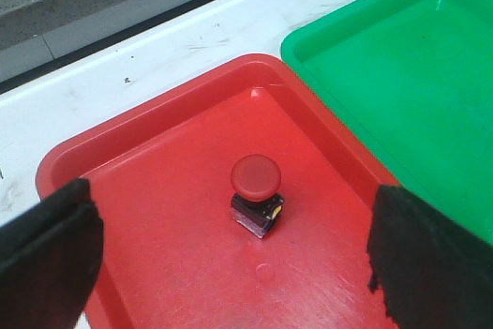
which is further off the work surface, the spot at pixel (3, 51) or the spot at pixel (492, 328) The spot at pixel (492, 328) is higher.
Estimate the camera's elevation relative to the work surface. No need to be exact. The camera is at 15 in.
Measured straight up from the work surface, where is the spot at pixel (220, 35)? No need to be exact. It's 0 in up.
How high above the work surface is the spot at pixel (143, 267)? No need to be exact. Its height is 0 in.
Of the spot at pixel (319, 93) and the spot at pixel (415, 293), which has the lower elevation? It's the spot at pixel (319, 93).
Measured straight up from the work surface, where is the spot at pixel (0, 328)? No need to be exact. Its height is 12 in.
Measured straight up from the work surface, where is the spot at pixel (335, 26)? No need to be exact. It's 1 in up.
